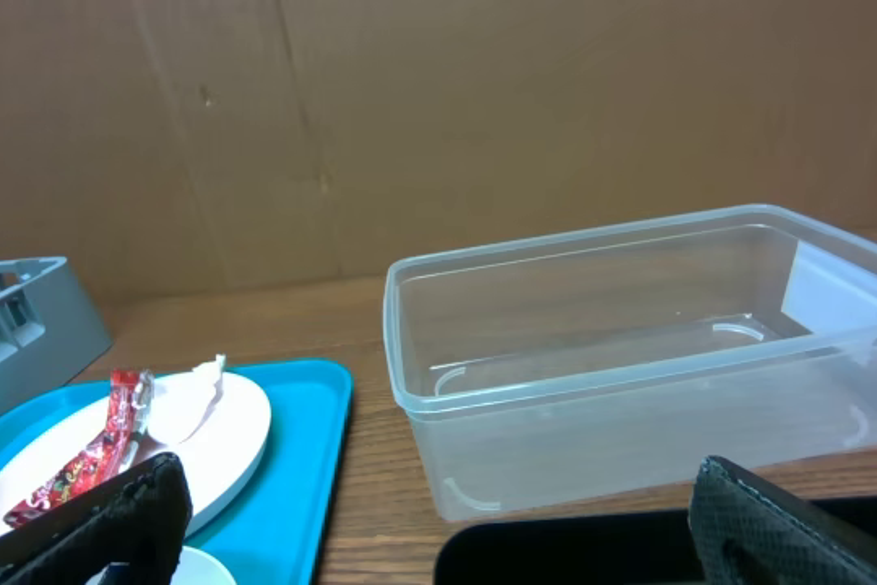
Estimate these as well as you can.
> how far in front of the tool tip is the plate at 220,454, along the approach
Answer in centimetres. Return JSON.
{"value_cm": 21.8}
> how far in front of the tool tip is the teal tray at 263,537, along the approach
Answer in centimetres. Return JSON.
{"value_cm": 15.1}
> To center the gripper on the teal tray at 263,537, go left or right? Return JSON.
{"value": "left"}
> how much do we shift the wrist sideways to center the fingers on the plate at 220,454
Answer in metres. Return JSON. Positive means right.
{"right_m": -0.156}
